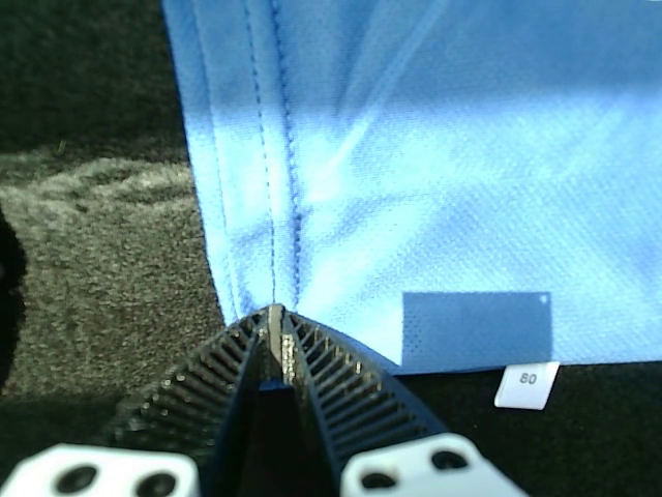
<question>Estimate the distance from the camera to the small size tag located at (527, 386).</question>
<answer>142 mm.</answer>
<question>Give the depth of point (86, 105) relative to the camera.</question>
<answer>124 mm.</answer>
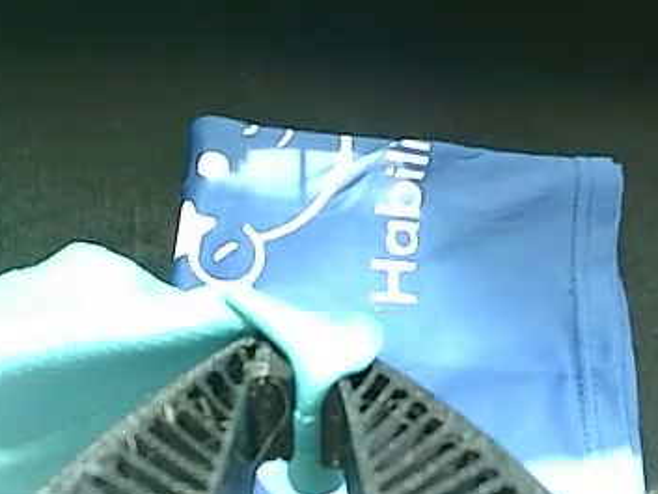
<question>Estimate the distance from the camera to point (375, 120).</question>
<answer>386 mm.</answer>
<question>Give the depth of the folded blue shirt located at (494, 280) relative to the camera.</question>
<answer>345 mm.</answer>
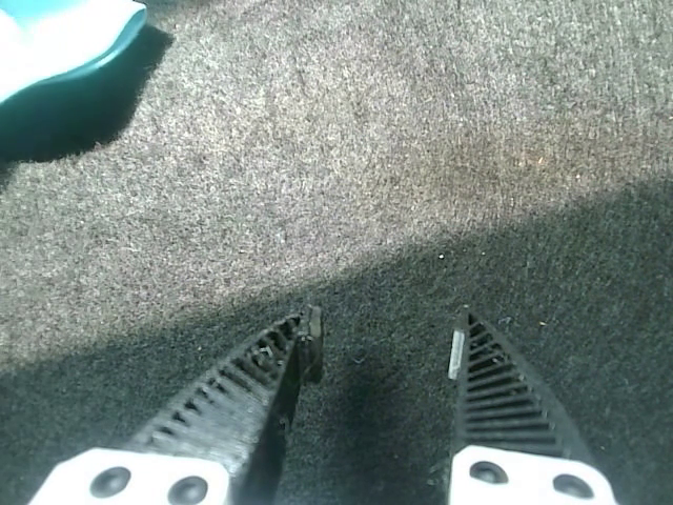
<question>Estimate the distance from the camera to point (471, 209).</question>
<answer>162 mm.</answer>
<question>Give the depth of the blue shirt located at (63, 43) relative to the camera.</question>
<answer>175 mm.</answer>
